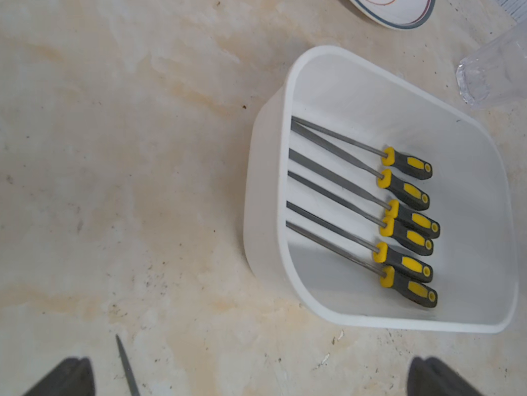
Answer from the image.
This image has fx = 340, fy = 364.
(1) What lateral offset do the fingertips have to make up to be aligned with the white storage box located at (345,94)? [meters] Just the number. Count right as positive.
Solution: 0.087
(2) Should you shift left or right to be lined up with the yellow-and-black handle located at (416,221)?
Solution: right
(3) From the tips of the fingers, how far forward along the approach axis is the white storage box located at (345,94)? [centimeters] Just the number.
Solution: 19.9
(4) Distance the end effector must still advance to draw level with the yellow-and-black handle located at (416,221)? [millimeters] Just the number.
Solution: 186
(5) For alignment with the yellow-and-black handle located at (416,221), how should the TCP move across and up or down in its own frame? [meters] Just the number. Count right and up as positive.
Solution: (0.161, -0.088)
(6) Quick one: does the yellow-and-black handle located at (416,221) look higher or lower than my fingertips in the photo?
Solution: higher
